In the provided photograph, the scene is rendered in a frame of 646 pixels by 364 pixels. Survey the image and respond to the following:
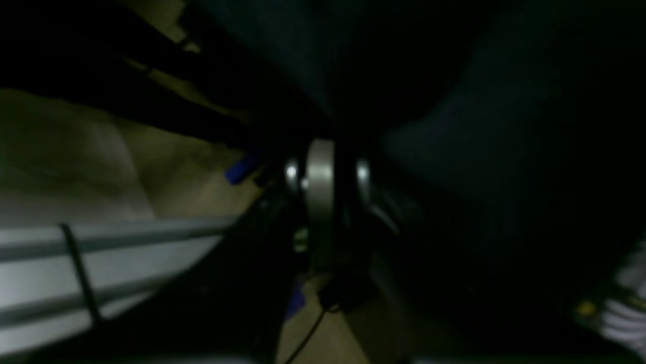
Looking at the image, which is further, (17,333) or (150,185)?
(150,185)

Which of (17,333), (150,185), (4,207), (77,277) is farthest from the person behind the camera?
(150,185)

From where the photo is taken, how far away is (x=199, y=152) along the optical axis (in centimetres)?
119.4

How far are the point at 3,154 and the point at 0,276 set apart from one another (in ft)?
4.39

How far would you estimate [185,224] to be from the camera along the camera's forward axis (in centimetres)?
22.3

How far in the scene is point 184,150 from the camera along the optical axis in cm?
123.5

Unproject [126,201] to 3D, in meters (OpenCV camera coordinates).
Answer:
(-0.763, 0.076, 1.278)

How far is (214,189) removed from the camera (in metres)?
1.15

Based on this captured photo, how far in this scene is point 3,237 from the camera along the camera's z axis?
148mm

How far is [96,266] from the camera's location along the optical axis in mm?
166

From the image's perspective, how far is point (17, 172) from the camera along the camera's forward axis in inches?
43.11

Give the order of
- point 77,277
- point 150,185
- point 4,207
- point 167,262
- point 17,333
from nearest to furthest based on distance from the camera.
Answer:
point 17,333 → point 77,277 → point 167,262 → point 4,207 → point 150,185

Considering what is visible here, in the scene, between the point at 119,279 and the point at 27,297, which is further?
the point at 119,279

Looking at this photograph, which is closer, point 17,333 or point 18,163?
point 17,333

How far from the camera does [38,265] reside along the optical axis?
0.490 feet

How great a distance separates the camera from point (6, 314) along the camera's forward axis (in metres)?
0.13

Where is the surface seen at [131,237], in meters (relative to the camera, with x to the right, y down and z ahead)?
(-0.111, 0.032, 0.190)

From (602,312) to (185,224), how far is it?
0.22 metres

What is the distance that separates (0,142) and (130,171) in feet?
1.29

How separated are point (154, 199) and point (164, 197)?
61 millimetres

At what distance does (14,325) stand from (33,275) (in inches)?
0.92

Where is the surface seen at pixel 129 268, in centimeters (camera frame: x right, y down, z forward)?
(-10.4, 4.7, 17.7)

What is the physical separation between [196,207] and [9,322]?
1.11 metres
